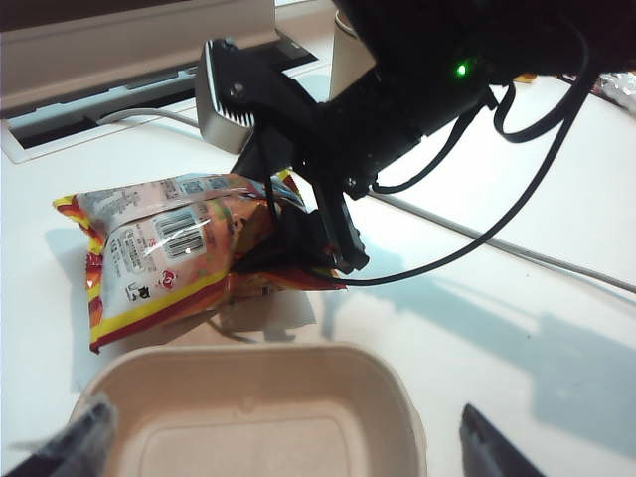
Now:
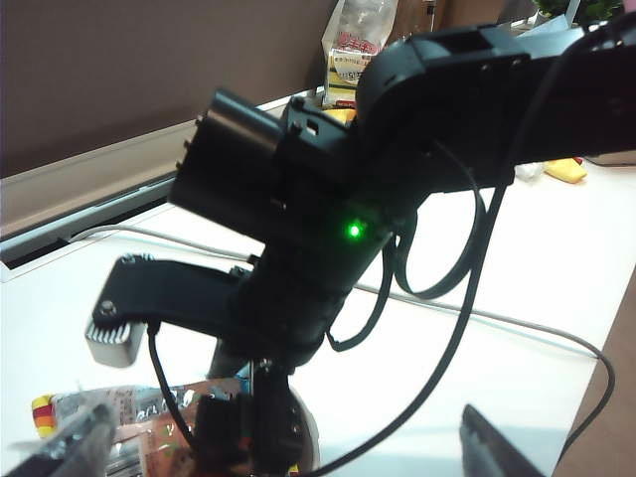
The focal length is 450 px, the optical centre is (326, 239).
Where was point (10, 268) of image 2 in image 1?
[25, 147]
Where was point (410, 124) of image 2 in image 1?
moved
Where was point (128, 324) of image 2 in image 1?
moved
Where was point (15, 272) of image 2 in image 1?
[32, 152]
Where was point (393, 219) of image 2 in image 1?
moved
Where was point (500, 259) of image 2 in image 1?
[617, 212]
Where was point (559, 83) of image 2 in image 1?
moved
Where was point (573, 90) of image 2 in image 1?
moved
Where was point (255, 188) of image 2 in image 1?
moved
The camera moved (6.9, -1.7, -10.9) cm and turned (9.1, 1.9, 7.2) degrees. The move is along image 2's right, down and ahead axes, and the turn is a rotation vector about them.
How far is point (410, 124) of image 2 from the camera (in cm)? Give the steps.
Match in image 1: it moved, so can't triangulate
Estimated depth ≈ 17.7 cm
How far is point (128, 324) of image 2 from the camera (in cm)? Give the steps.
Match in image 1: it moved, so can't triangulate
Estimated depth ≈ 22.8 cm
